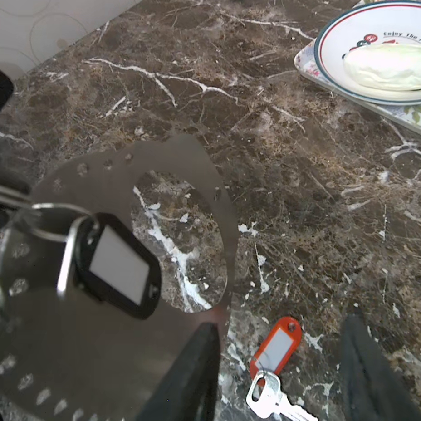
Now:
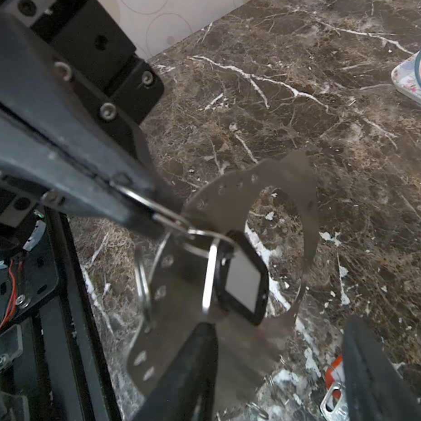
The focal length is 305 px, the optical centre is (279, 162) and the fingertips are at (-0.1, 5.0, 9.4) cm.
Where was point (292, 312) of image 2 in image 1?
[211, 312]
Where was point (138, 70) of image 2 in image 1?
out of view
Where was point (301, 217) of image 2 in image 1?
[215, 213]
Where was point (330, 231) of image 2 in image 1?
[246, 222]
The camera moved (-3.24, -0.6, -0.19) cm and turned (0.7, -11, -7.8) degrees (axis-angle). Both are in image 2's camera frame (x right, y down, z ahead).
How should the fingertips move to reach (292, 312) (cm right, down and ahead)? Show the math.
Same point in image 1: (211, 312)
Lens distortion: small
Corrected for the turn = (211, 312) rotated by (-0.7, 11, 7.8) degrees = (251, 306)
Shift in x = 251 − 292 = -41 px
Pixels from centre = 251 − 279 = -28 px
Depth = (focal length × move right − pixels from centre × move ahead) ÷ shift = (305 × (-3.24) − (-28) × (-0.19)) ÷ (-41) = (-988.2 − 5.32) ÷ (-41) = -993.52 ÷ (-41) = 24.2 cm
Right of the camera ≈ 1.0 cm
Down from the camera ≈ 11.1 cm
Offset = (right, down, depth) − fingertips = (1.0, 11.1, 24.2) − (-0.1, 5.0, 9.4) = (1.1, 6.1, 14.8) cm
Between the fingers? no
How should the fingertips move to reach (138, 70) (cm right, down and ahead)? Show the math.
Same point in image 1: out of view, so can't triangulate
Estimated depth ≈ 14.7 cm
Right of the camera ≈ -6.8 cm
Down from the camera ≈ -4.2 cm
Offset = (right, down, depth) − fingertips = (-6.8, -4.2, 14.7) − (-0.1, 5.0, 9.4) = (-6.7, -9.2, 5.3) cm
Between the fingers? no
